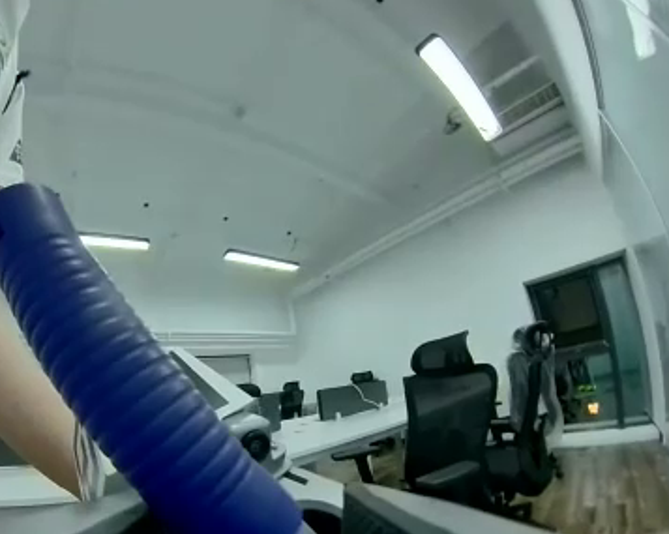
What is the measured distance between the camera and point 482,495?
32.74 inches

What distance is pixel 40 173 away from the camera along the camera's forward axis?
2.12 m

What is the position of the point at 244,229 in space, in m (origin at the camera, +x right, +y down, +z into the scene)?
(-1.358, -0.618, 4.316)

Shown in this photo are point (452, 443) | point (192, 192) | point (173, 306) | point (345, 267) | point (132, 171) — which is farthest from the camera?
point (345, 267)

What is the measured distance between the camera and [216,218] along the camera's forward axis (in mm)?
3912

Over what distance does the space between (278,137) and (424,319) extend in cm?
292.1

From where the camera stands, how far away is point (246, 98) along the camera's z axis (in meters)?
2.56

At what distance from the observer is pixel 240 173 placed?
10.977ft

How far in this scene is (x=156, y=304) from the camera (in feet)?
12.61

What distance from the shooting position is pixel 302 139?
3.20m

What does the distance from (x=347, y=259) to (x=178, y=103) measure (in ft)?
10.78

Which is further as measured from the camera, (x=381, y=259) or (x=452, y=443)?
(x=381, y=259)

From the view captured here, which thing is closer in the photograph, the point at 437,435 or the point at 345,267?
the point at 437,435

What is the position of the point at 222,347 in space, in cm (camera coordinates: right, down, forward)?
(-190.0, 133.2, 441.1)

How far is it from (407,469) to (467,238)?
3.19 m

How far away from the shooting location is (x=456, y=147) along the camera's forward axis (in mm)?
3650

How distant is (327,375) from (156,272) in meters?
3.48
